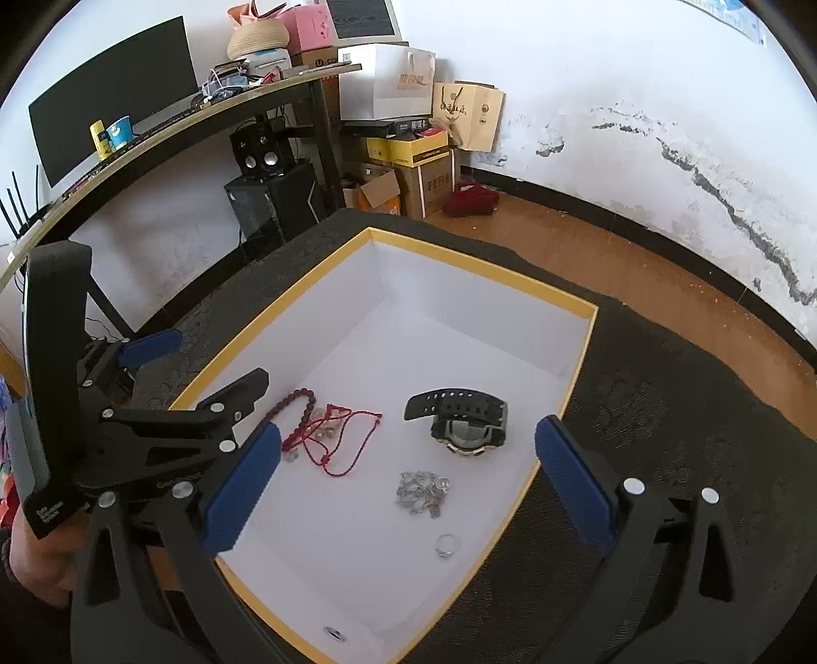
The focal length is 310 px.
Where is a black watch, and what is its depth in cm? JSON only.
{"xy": [469, 423], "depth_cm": 23.1}
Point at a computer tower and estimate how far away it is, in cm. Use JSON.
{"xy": [285, 206], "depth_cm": 93.0}
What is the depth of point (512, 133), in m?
1.224
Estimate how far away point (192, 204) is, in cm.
94.3
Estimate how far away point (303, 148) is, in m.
1.126
